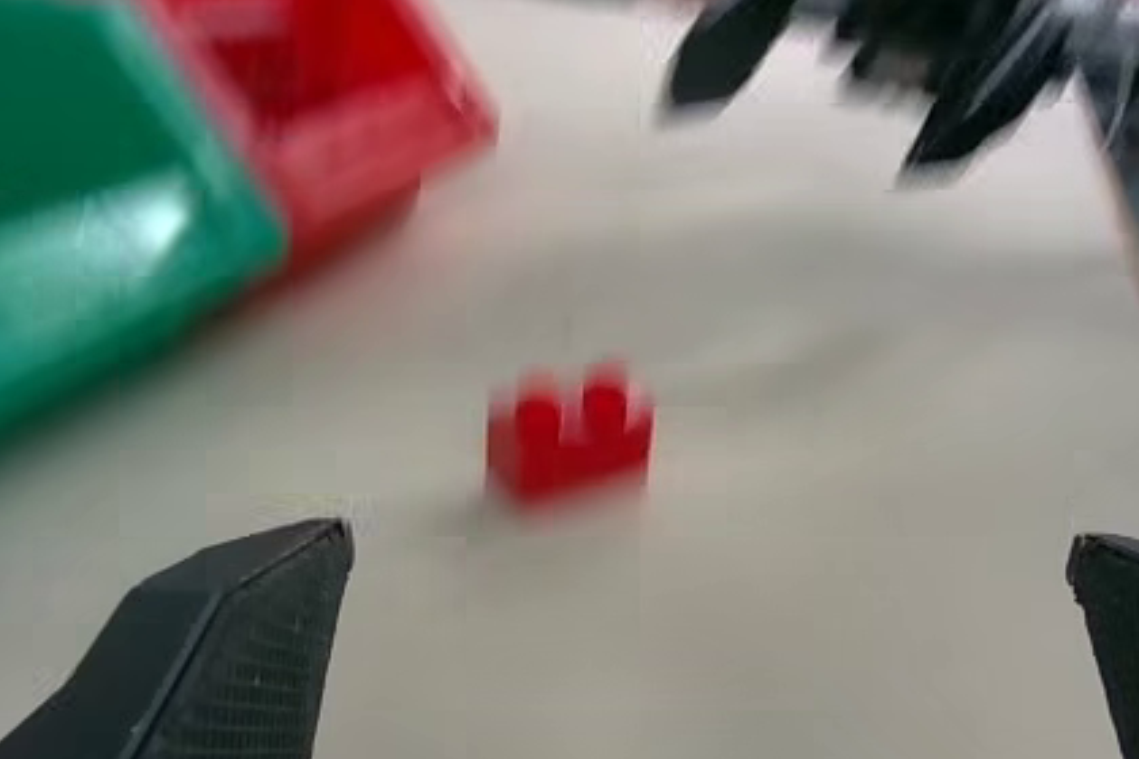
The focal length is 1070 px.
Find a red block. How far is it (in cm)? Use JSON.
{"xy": [560, 445], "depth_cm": 21.7}
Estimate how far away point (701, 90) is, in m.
0.373
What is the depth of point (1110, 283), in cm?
37.0
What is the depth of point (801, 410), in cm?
27.4
